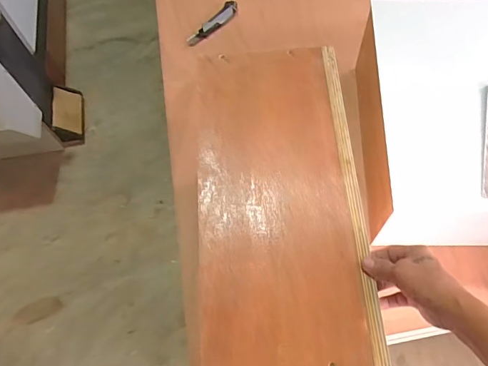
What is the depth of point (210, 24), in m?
1.12
